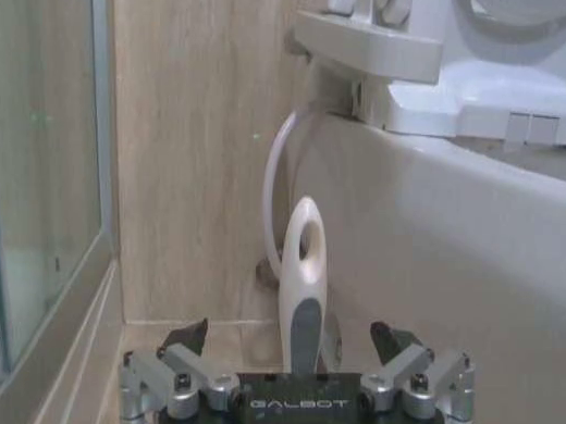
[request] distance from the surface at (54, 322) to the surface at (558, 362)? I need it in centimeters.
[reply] approximately 56.4 cm
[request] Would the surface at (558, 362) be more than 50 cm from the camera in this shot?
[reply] no
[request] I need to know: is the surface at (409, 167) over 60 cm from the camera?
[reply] no
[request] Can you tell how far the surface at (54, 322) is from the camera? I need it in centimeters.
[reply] approximately 47.6 cm
